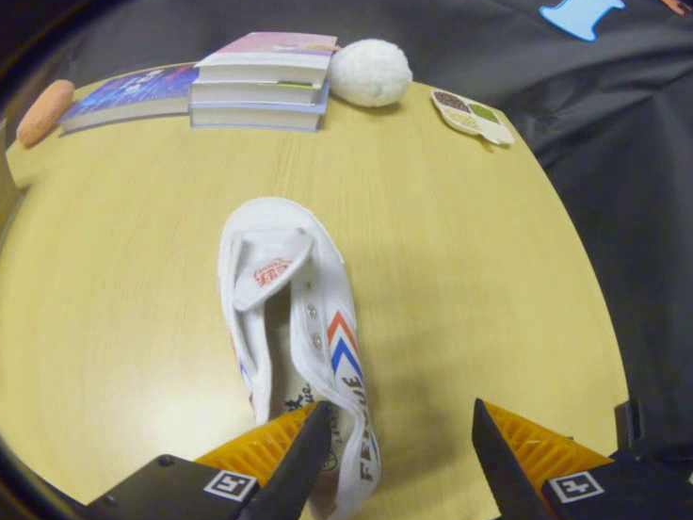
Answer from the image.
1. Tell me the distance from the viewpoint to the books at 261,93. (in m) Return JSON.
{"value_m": 0.319}
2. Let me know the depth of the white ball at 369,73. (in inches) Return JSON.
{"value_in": 14.1}
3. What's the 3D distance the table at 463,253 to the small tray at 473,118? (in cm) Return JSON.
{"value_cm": 36.4}
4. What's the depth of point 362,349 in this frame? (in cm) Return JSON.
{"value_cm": 24.6}
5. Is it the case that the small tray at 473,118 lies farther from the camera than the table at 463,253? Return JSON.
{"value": true}
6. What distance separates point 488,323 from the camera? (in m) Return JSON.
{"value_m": 0.287}
